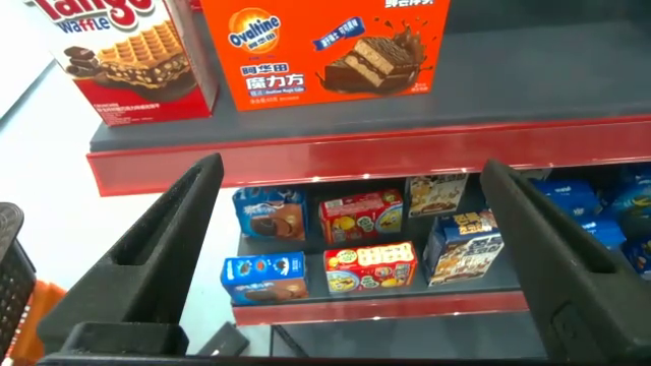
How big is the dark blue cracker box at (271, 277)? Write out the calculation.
True size ≈ 12.8 cm
Edges: (222, 282), (305, 275)
Size in pixels = √((305 - 222)² + (282 - 275)²) = 83 px
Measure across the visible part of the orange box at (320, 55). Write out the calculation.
True size ≈ 16.4 cm
Edges: (219, 55), (437, 55)
Size in pixels = 437 - 219 = 218 px
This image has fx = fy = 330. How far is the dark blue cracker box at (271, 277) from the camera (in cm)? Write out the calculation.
Depth = focal length · true size / size in pixels = 330 · 12.8 / 83 = 50.9 cm
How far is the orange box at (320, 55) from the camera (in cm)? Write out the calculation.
Depth = focal length · true size / size in pixels = 330 · 16.4 / 218 = 24.8 cm
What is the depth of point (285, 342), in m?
0.854
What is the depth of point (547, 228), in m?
0.092
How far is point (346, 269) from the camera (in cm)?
51.1
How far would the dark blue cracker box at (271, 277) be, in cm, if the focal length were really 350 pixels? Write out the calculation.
Depth = focal length · true size / size in pixels = 350 · 12.8 / 83 = 54.0 cm
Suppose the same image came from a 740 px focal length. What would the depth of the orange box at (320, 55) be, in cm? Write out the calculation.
Depth = focal length · true size / size in pixels = 740 · 16.4 / 218 = 55.7 cm
